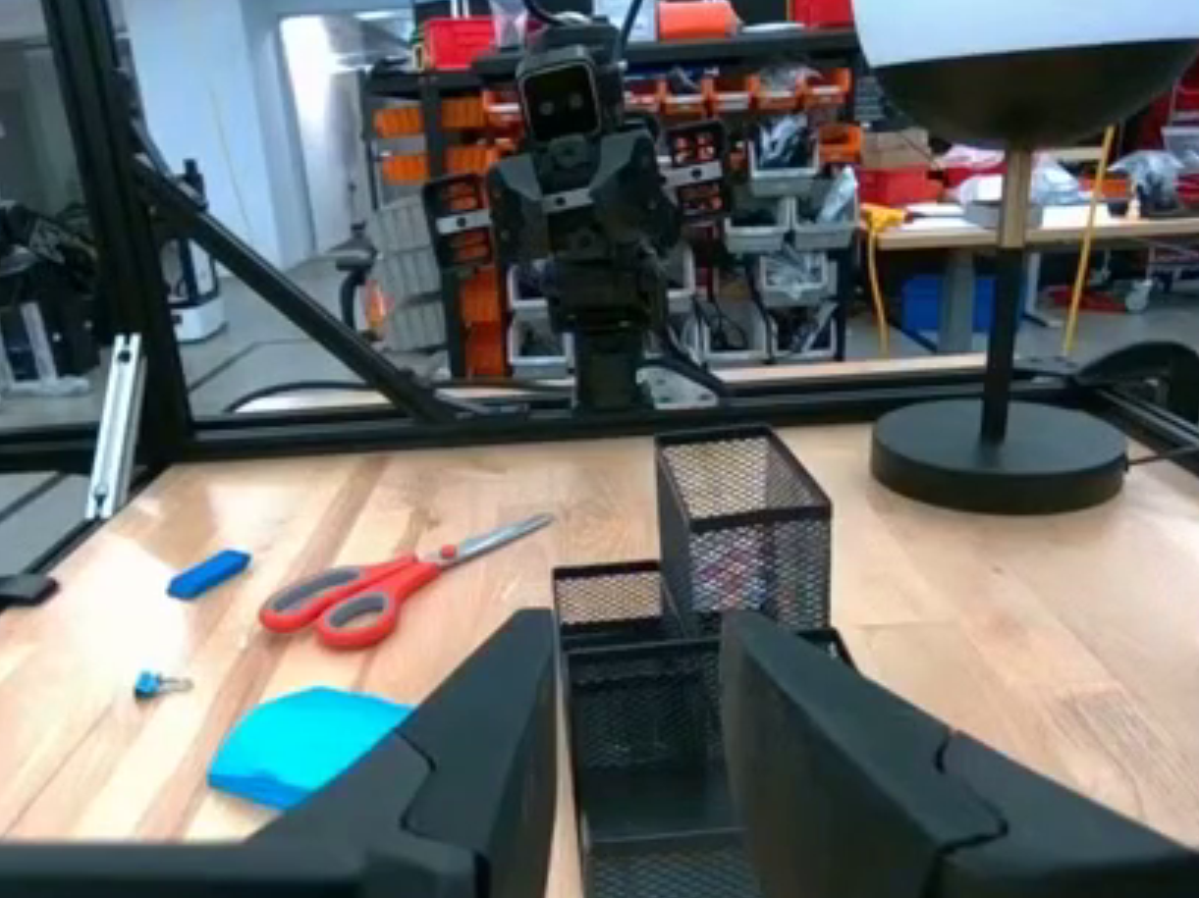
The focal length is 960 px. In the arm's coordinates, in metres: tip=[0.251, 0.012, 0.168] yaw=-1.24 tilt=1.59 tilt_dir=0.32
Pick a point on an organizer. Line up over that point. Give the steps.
Organizer: at (670, 887)
Where the gripper would land: below the picture
Offset right in the picture ≈ 0.017 m
Offset up in the picture ≈ 0.148 m
Picture right, in the arm's axes = (cos(yaw), sin(yaw)) = (cos(-1.24), sin(-1.24)) = (0.325, -0.946)
Picture up, in the arm's axes = (-sin(yaw), cos(yaw)) = (0.946, 0.325)
Move = offset right · picture right + offset up · picture up = 0.017 · (0.325, -0.946) + 0.148 · (0.946, 0.325) = (0.146, 0.032) m
Goal = tip + move = (0.251, 0.012) + (0.146, 0.032) = (0.397, 0.044) m
Length of the move = √(0.146² + 0.032²) = 0.149 m
Lined up to begin with (within 0.02 m)? 0.149 ≥ 0.02, so no
